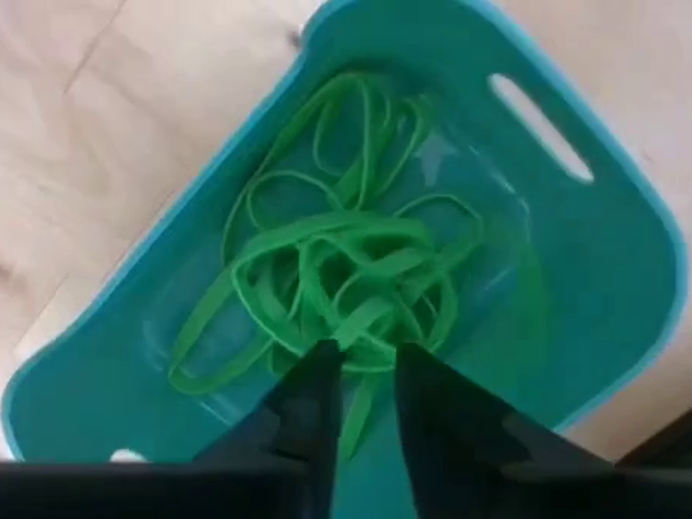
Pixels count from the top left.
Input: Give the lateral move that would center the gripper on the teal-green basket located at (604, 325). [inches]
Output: Laterally, the teal-green basket located at (604, 325) lies away from the gripper tips by 2.3 in right.
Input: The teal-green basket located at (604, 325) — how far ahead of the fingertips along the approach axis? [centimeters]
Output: Depth-wise, along the approach, the teal-green basket located at (604, 325) lies in front of the fingers by 1.2 cm.
